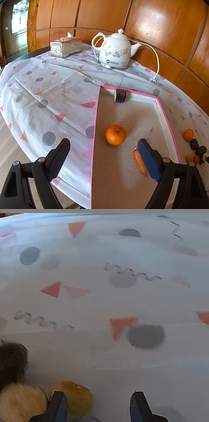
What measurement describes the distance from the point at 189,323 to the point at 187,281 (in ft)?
0.216

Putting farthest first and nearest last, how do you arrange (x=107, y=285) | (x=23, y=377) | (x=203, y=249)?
(x=203, y=249)
(x=107, y=285)
(x=23, y=377)

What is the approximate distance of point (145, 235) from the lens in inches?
10.81

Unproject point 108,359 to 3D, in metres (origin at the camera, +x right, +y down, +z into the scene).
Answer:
(0.003, 0.033, 0.166)

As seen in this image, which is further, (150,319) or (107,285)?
(107,285)

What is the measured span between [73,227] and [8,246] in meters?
0.100

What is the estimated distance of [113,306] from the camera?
0.689 ft

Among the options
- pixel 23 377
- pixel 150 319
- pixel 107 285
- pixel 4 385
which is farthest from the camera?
pixel 107 285

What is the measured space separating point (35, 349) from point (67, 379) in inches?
1.69

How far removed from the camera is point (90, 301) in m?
0.218

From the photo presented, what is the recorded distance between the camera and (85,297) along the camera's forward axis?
0.731ft

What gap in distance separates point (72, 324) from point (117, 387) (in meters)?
0.075

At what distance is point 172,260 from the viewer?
24.0 centimetres

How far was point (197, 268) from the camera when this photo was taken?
22.4 centimetres

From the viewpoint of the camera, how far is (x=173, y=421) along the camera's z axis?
12.7 centimetres

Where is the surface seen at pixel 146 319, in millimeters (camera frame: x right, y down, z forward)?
(38, 1, 195)

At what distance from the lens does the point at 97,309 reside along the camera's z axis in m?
0.208

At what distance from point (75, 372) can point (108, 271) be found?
0.453 feet

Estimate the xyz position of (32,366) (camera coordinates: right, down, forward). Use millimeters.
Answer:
(-58, 39, 165)

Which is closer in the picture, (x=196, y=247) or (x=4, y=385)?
(x=4, y=385)

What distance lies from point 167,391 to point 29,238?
0.268 meters

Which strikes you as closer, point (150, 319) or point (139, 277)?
point (150, 319)

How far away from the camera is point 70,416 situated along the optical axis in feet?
0.410
